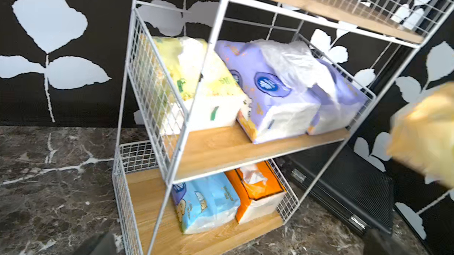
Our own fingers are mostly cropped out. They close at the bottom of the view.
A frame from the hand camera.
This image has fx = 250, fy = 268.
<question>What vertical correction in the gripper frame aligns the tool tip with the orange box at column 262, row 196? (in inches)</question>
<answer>Down by 10.4 in.</answer>
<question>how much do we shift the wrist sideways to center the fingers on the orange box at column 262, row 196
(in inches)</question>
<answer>Right by 1.3 in.</answer>
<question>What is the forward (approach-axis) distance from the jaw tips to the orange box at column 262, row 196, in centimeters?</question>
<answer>About 27.8 cm.</answer>
